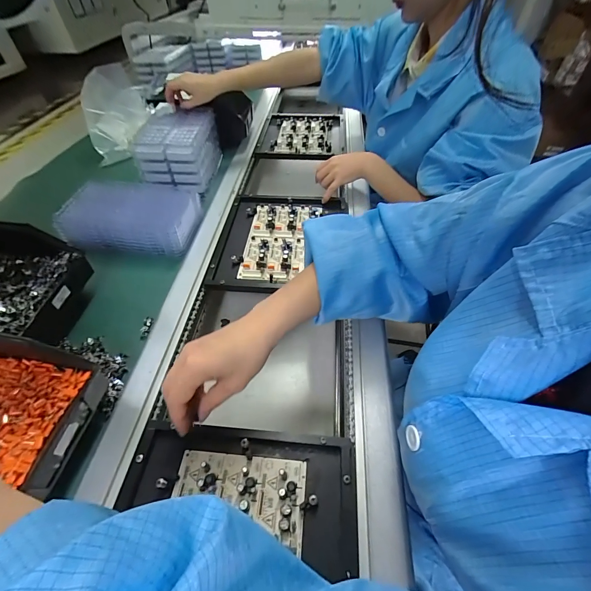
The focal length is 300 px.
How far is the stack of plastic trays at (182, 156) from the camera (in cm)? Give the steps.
Edge pixels: (131, 151), (221, 151)
Actual size ≈ 20.3 cm
Size in pixels = 221 - 131 = 90 px
Depth = focal length · actual size / size in pixels = 300 · 20.3 / 90 = 67.7 cm
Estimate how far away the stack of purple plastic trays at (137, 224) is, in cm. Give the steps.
Edge pixels: (56, 212), (200, 223)
Actual size ≈ 26.6 cm
Size in pixels = √((200 - 56)² + (223 - 212)²) = 144 px
Depth = focal length · actual size / size in pixels = 300 · 26.6 / 144 = 55.4 cm
